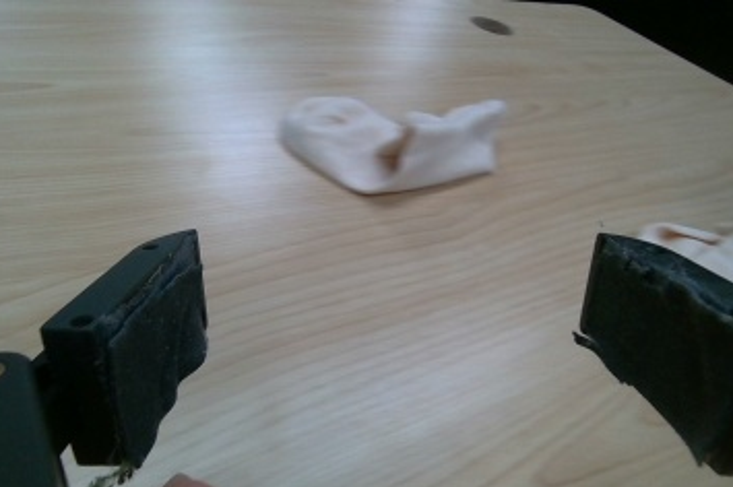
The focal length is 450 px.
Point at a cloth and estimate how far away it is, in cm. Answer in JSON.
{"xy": [380, 155], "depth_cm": 25.3}
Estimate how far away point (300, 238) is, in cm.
20.8
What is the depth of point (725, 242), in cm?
27.3
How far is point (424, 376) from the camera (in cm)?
17.0
